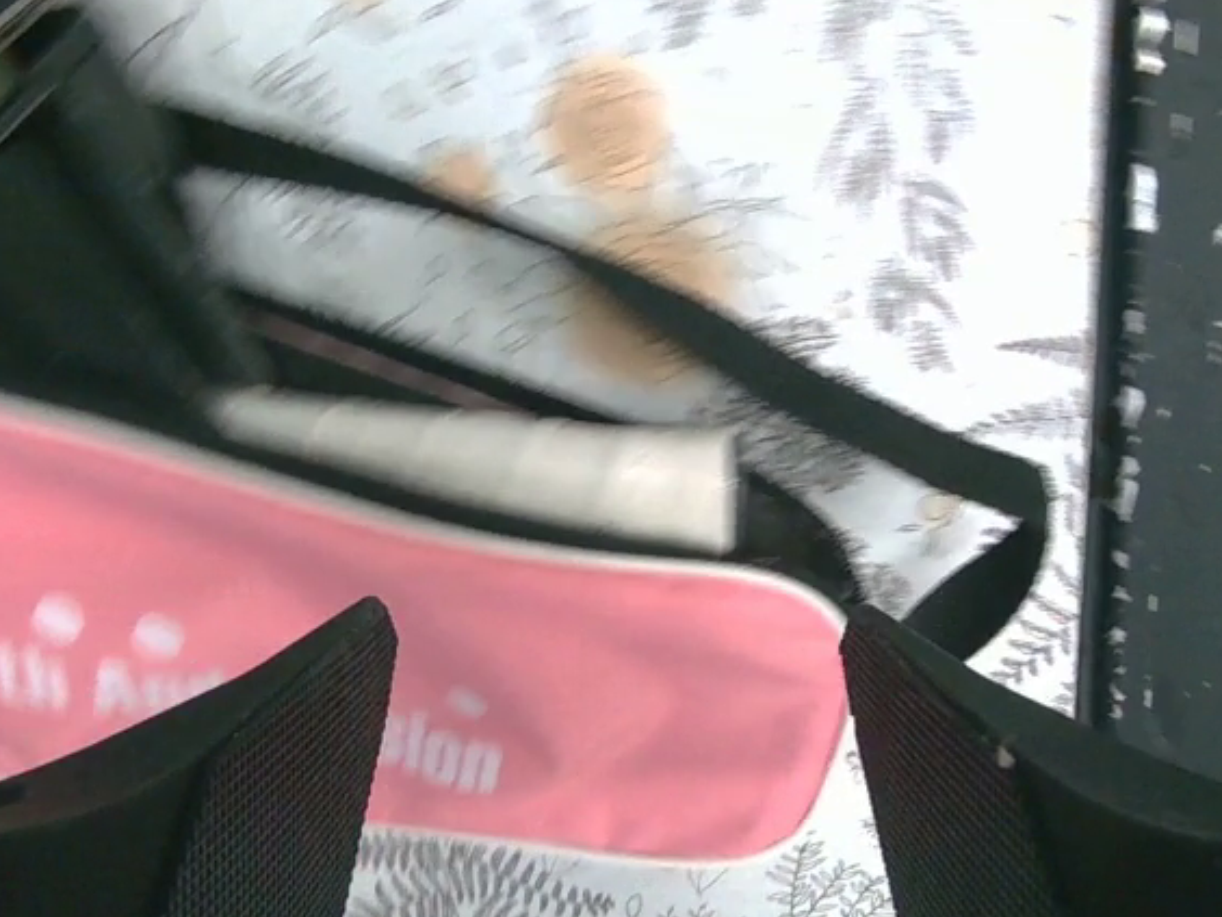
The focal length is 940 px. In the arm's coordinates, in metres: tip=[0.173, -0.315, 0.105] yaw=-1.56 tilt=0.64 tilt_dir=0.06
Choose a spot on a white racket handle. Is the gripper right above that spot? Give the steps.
White racket handle: at (633, 480)
Going straight down, the gripper lands at: (634, 519)
Error right in the image ≈ -0.001 m
Error up in the image ≈ 0.009 m
Image right, in the arm's axes = (cos(yaw), sin(yaw)) = (cos(-1.56), sin(-1.56)) = (0.011, -1.000)
Image up, in the arm's axes = (-sin(yaw), cos(yaw)) = (1.000, 0.011)
Move = error right × image right + error up × image up = -0.001 × (0.011, -1.000) + 0.009 × (1.000, 0.011) = (0.009, 0.001) m
New position = tip + move = (0.173, -0.315) + (0.009, 0.001) = (0.182, -0.314) m
Distance to move = √(0.009² + 0.001²) = 0.009 m
Lined up (within 0.02 m)? 0.009 < 0.02, so yes
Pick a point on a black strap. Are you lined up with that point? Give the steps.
Black strap: at (965, 610)
Going straight down, the gripper lands at: (634, 519)
Error right in the image ≈ 0.083 m
Error up in the image ≈ -0.028 m
Image right, in the arm's axes = (cos(yaw), sin(yaw)) = (cos(-1.56), sin(-1.56)) = (0.011, -1.000)
Image up, in the arm's axes = (-sin(yaw), cos(yaw)) = (1.000, 0.011)
Move = error right × image right + error up × image up = 0.083 × (0.011, -1.000) + (-0.028) × (1.000, 0.011) = (-0.027, -0.083) m
New position = tip + move = (0.173, -0.315) + (-0.027, -0.083) = (0.146, -0.398) m
Distance to move = √((-0.027)² + (-0.083)²) = 0.087 m
Lined up (within 0.02 m)? 0.087 ≥ 0.02, so no
